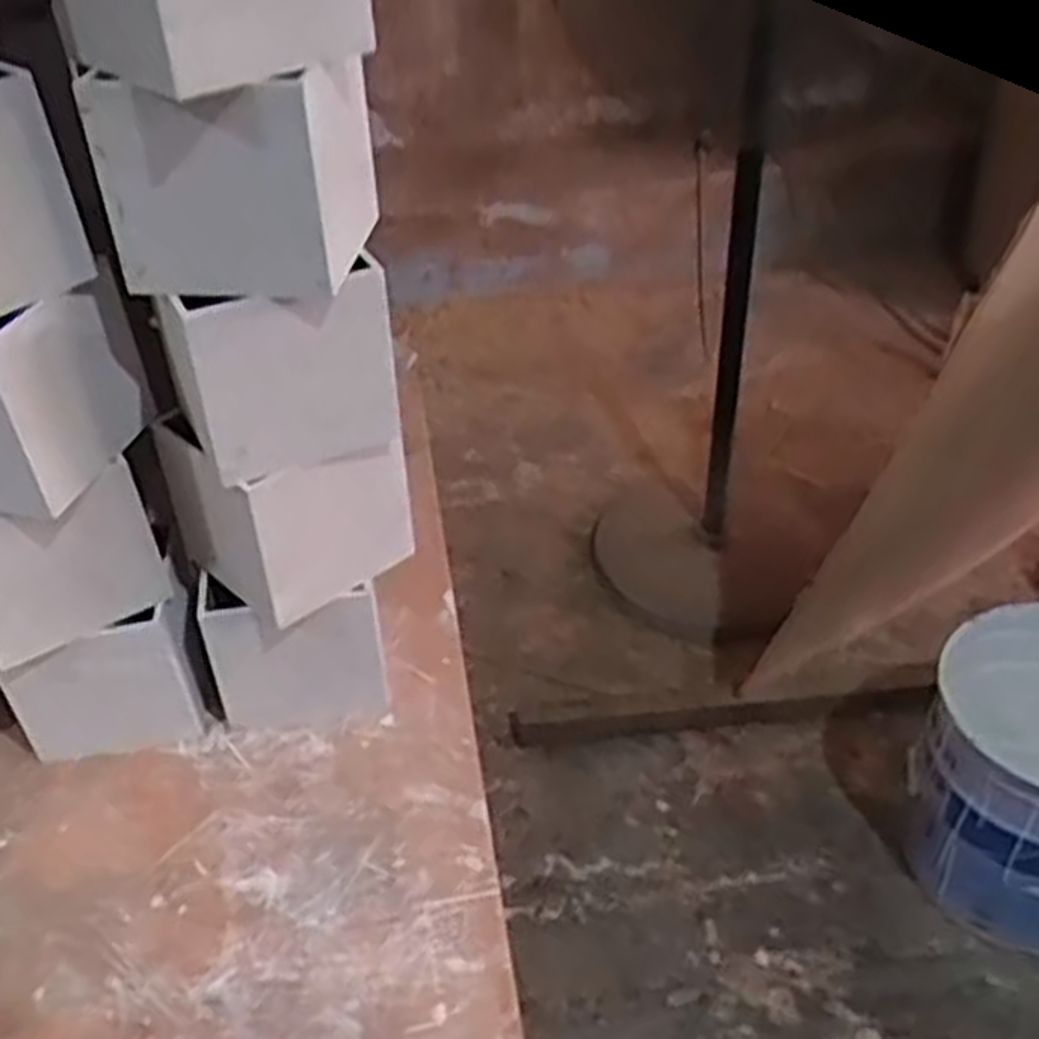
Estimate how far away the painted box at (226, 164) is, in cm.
58.7
